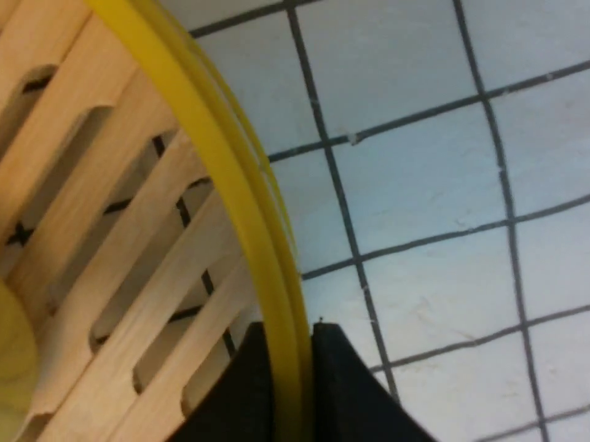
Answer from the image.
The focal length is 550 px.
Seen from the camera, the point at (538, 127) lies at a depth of 165 millimetres.
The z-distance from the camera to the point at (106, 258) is 139 millimetres.
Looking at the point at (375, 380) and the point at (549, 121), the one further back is the point at (549, 121).
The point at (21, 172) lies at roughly 134 millimetres from the camera.
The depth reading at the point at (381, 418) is 80 millimetres.
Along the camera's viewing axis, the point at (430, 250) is 169 millimetres out.
